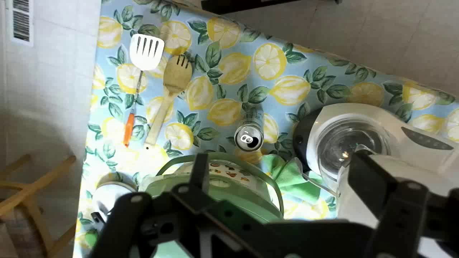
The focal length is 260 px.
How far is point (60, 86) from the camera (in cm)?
158.1
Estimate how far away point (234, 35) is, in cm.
57.7
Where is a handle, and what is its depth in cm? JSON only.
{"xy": [129, 124], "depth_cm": 69.1}
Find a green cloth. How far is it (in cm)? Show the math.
Position in the image: (284, 171)
Opposite edges: (272, 154), (313, 204)
Span in the image = sqrt((313 - 272)^2 + (204 - 154)^2) = 65 px
Physical span: about 16.6 cm
Depth = focal length * physical span / span in the image = 260 * 16.6 / 65 = 66.4 cm
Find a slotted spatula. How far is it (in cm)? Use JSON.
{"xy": [147, 45], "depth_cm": 59.4}
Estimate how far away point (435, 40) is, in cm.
117.4
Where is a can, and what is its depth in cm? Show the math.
Position in the image: (249, 132)
Opposite edges: (238, 127), (263, 127)
Span in the image = 263 - 238 = 25 px
Physical span: about 4.6 cm
Depth = focal length * physical span / span in the image = 260 * 4.6 / 25 = 47.8 cm
